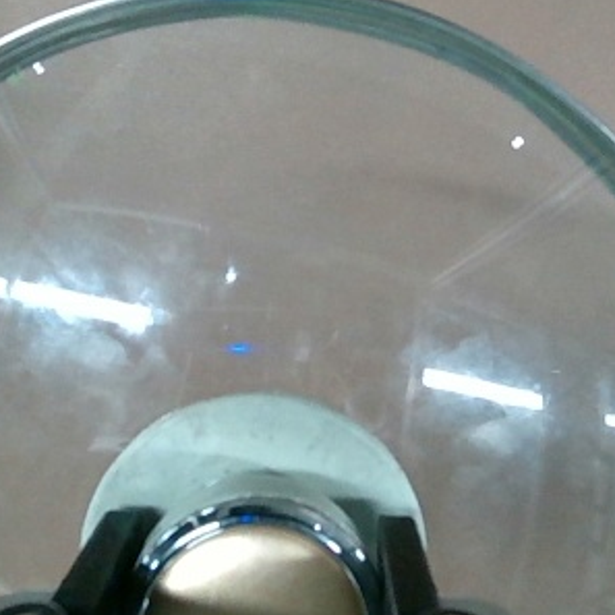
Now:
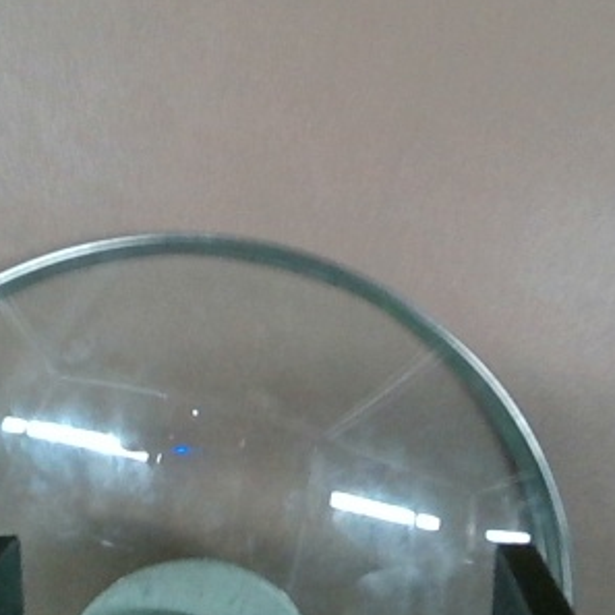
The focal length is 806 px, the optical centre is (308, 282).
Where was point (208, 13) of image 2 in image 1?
out of view
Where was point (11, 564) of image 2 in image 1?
on the gripper
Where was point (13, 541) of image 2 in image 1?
on the gripper
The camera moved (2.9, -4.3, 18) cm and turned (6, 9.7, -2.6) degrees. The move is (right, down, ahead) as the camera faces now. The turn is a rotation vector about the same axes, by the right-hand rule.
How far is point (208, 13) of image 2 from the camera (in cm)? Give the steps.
Match in image 1: out of view, so can't triangulate
Depth by eye ≈ 24.2 cm
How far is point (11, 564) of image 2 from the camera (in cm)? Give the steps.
Match in image 1: it moves with the camera, so can't triangulate
Depth by eye ≈ 14.6 cm
